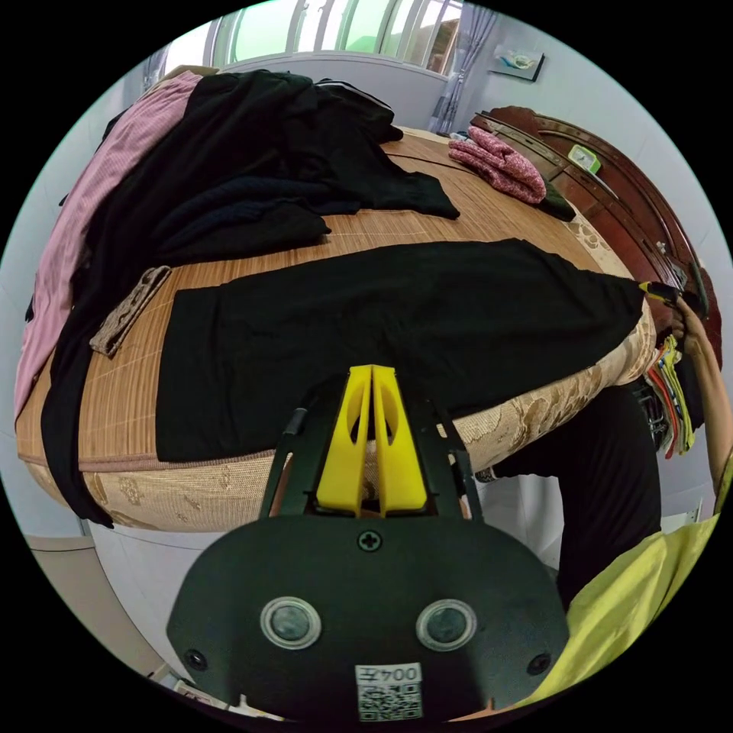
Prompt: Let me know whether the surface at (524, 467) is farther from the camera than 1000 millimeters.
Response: Nope.

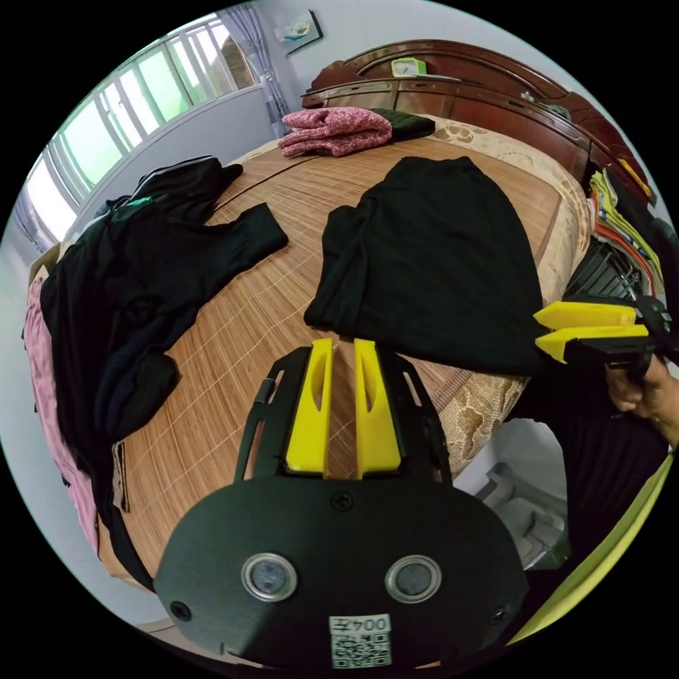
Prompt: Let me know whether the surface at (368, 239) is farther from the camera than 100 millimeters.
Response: Yep.

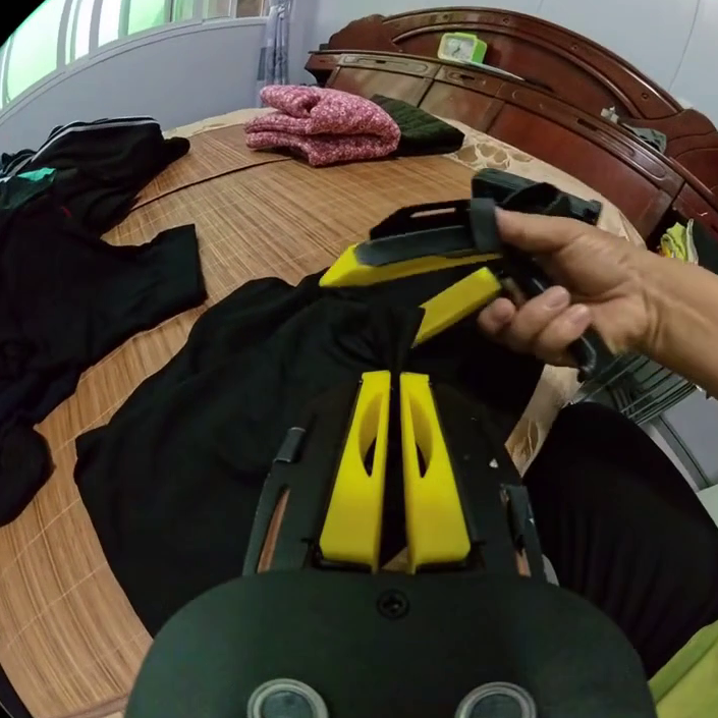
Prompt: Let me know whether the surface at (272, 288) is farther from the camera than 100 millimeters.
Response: Yep.

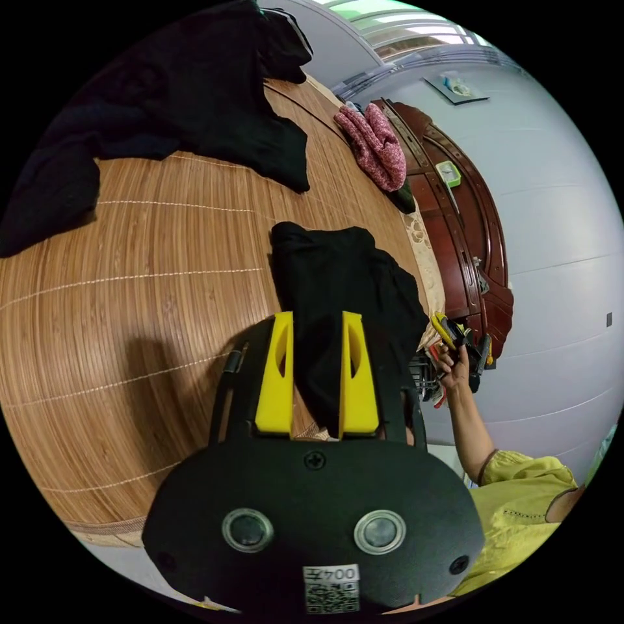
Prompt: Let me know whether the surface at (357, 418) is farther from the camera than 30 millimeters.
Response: Yep.

